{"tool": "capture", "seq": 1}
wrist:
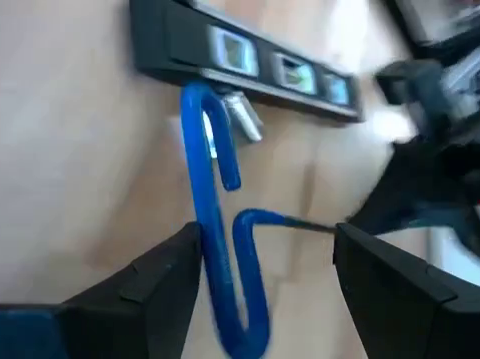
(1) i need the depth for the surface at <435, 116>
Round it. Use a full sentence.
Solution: Along the camera's viewing axis, the surface at <435, 116> is 19 centimeters out.
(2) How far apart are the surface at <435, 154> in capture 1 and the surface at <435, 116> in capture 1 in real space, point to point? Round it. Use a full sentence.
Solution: Measured point to point, the surface at <435, 154> in capture 1 and the surface at <435, 116> in capture 1 are 2 centimeters apart.
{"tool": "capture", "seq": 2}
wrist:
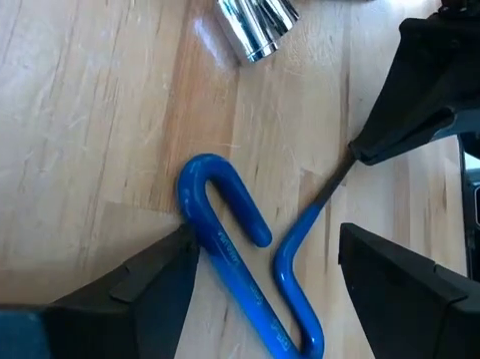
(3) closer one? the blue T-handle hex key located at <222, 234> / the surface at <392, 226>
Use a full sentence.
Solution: Of the blue T-handle hex key located at <222, 234> and the surface at <392, 226>, the one in front from the camera's view is the blue T-handle hex key located at <222, 234>.
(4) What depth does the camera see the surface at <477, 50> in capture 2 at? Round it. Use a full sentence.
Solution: The camera depth at the surface at <477, 50> in capture 2 is 15 centimeters.
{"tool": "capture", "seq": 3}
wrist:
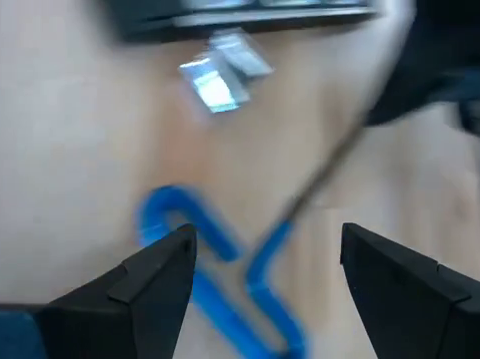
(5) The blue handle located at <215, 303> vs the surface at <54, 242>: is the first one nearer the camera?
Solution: no
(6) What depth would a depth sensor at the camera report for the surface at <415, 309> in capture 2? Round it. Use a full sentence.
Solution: Relative to the camera, the surface at <415, 309> in capture 2 sits at a depth of 7 centimeters.
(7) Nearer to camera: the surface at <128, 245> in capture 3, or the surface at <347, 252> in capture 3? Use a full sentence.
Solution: Looking at the surface at <128, 245> in capture 3 and the surface at <347, 252> in capture 3, the camera sits closer to the surface at <347, 252> in capture 3.
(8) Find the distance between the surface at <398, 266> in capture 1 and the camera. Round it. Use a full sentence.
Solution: Measured from the camera, the surface at <398, 266> in capture 1 is 7 centimeters away.
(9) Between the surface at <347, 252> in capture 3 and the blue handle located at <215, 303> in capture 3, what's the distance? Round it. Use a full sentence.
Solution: The blue handle located at <215, 303> in capture 3 lies at a distance from the surface at <347, 252> in capture 3 of about 6 centimeters.
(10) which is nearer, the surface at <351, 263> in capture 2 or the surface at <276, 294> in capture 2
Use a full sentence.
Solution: Comparing the surface at <351, 263> in capture 2 with the surface at <276, 294> in capture 2, the nearer to the camera is the surface at <351, 263> in capture 2.
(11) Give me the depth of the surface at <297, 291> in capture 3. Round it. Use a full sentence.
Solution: The z-distance from the camera to the surface at <297, 291> in capture 3 is 16 centimeters.
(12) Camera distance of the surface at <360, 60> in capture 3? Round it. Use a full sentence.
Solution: The distance from the camera to the surface at <360, 60> in capture 3 comes out to 24 centimeters.
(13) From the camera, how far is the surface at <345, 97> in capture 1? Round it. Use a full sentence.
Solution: From the look of it, the surface at <345, 97> in capture 1 is 25 centimeters from the camera.
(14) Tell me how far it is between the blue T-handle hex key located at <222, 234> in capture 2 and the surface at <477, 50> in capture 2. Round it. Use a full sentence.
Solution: Going straight from the blue T-handle hex key located at <222, 234> in capture 2 to the surface at <477, 50> in capture 2 covers 14 centimeters.
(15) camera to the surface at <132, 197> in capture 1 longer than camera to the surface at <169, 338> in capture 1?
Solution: yes
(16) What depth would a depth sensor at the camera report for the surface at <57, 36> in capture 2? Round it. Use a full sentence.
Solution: The z-distance from the camera to the surface at <57, 36> in capture 2 is 9 centimeters.
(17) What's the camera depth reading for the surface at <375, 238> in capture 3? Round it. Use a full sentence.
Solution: The surface at <375, 238> in capture 3 appears at a camera distance of 9 centimeters.
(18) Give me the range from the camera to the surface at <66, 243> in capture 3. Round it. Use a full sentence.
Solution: From the lens, the surface at <66, 243> in capture 3 is about 11 centimeters away.
